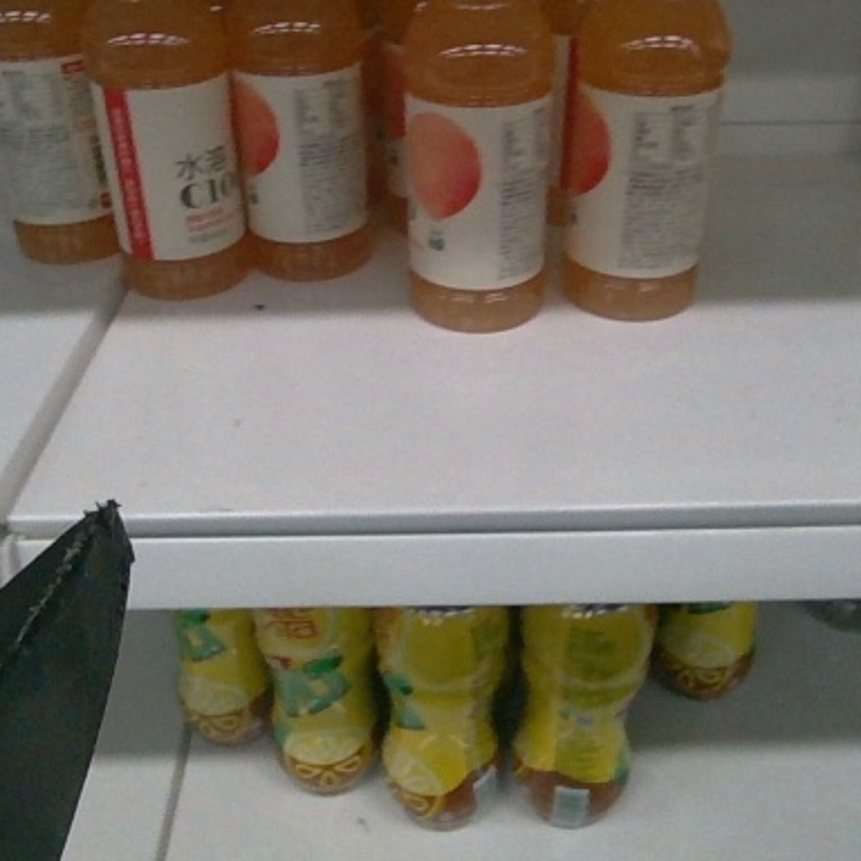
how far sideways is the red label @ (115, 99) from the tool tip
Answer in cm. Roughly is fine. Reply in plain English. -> In the left-right direction, the red label @ (115, 99) is displaced from the claw by 13 centimetres left.
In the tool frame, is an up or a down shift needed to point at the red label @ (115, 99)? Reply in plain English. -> To aim directly at the red label @ (115, 99), the end effector must shift, in its own frame, down.
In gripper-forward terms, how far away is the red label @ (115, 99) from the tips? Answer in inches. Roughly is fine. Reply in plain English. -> Only counting the approach direction, the red label @ (115, 99) is forward of the fingertip plane by 12 inches.
